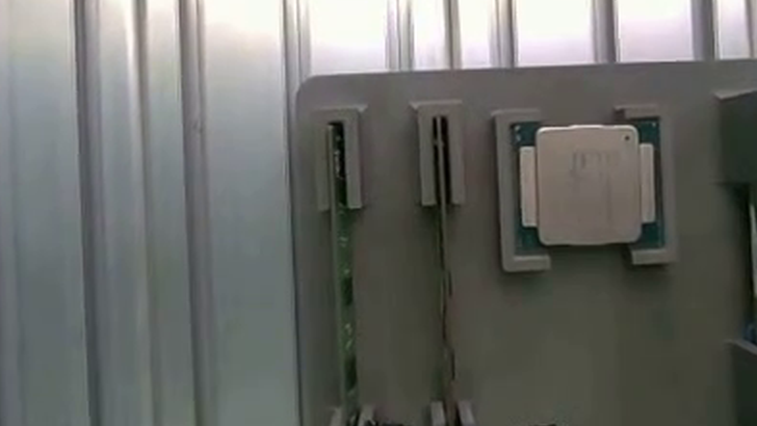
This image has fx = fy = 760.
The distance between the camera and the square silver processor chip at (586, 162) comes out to 0.27 m.
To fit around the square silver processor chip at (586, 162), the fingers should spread 0.04 m.
